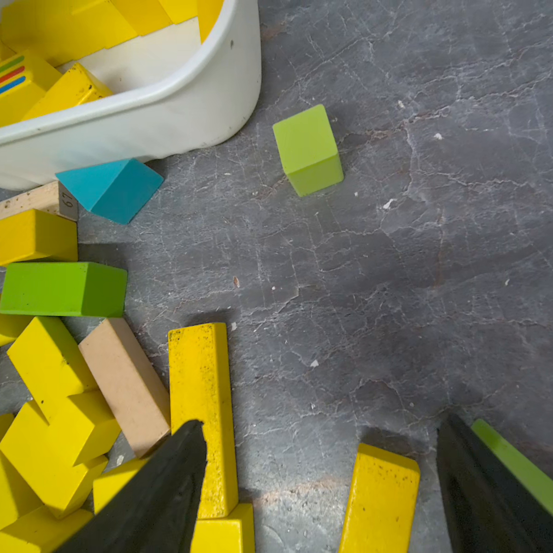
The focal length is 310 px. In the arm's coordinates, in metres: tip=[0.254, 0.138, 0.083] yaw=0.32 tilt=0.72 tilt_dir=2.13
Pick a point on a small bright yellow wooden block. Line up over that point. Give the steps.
Small bright yellow wooden block: at (381, 508)
Spot straight below the gripper: (346, 401)
Error right in the picture ≈ 0.017 m
Error up in the picture ≈ -0.041 m
Picture right, in the arm's axes = (cos(yaw), sin(yaw)) = (cos(0.32), sin(0.32)) = (0.949, 0.315)
Picture up, in the arm's axes = (-sin(yaw), cos(yaw)) = (-0.315, 0.949)
Move = error right · picture right + error up · picture up = 0.017 · (0.949, 0.315) + (-0.041) · (-0.315, 0.949) = (0.029, -0.034) m
Goal = tip + move = (0.254, 0.138) + (0.029, -0.034) = (0.283, 0.104) m
Distance to move = √(0.029² + (-0.034)²) = 0.045 m
Lined up before the move (within 0.02 m)? 0.045 ≥ 0.02, so no
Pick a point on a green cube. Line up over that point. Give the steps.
Green cube: at (304, 135)
Spot straight below the gripper: (346, 401)
Error right in the picture ≈ -0.017 m
Error up in the picture ≈ 0.129 m
Picture right, in the arm's axes = (cos(yaw), sin(yaw)) = (cos(0.32), sin(0.32)) = (0.949, 0.315)
Picture up, in the arm's axes = (-sin(yaw), cos(yaw)) = (-0.315, 0.949)
Move = error right · picture right + error up · picture up = -0.017 · (0.949, 0.315) + 0.129 · (-0.315, 0.949) = (-0.057, 0.117) m
Goal = tip + move = (0.254, 0.138) + (-0.057, 0.117) = (0.197, 0.255) m
Distance to move = √((-0.057)² + 0.117²) = 0.130 m
Lined up before the move (within 0.02 m)? 0.130 ≥ 0.02, so no
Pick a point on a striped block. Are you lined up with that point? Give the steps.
Striped block: at (6, 91)
Spot straight below the gripper: (346, 401)
Error right in the picture ≈ -0.230 m
Error up in the picture ≈ 0.187 m
Picture right, in the arm's axes = (cos(yaw), sin(yaw)) = (cos(0.32), sin(0.32)) = (0.949, 0.315)
Picture up, in the arm's axes = (-sin(yaw), cos(yaw)) = (-0.315, 0.949)
Move = error right · picture right + error up · picture up = -0.230 · (0.949, 0.315) + 0.187 · (-0.315, 0.949) = (-0.277, 0.105) m
Goal = tip + move = (0.254, 0.138) + (-0.277, 0.105) = (-0.023, 0.243) m
Distance to move = √((-0.277)² + 0.105²) = 0.296 m
Lined up (within 0.02 m)? 0.296 ≥ 0.02, so no
